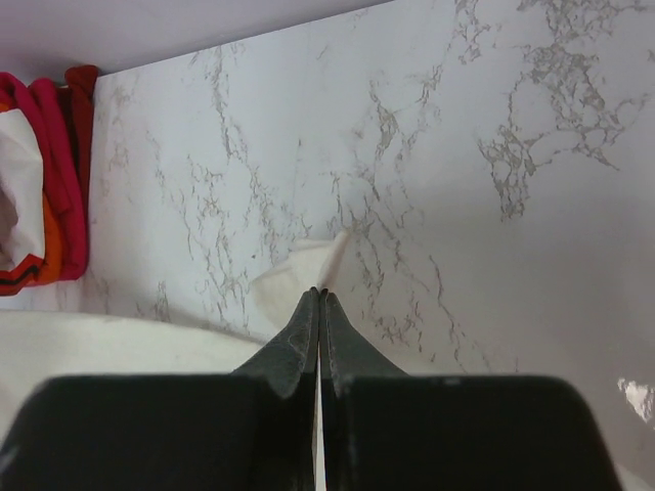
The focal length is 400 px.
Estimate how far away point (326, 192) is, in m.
0.283
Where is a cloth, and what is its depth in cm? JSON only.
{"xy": [22, 161], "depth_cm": 40.5}
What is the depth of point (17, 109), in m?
0.396
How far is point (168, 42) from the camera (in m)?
0.374
